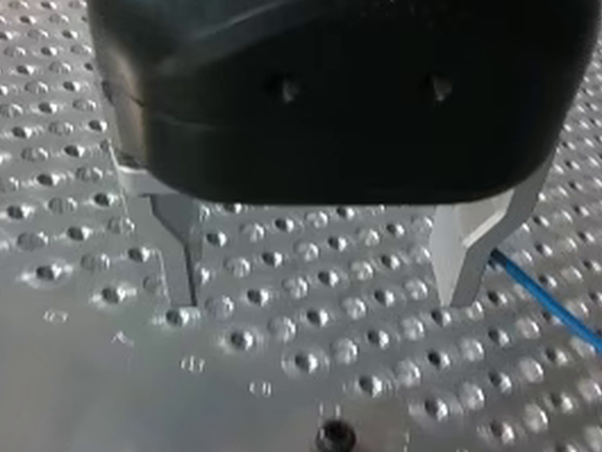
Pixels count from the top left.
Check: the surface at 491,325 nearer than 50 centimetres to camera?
yes

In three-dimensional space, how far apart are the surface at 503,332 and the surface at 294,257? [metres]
The distance is about 0.075 metres.

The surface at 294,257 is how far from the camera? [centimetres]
23.5 centimetres.

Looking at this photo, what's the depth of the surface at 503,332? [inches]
The depth is 9.2 inches.

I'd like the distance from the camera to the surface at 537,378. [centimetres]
That's 22.3 centimetres.

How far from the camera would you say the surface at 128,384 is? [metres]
Its depth is about 0.177 metres.

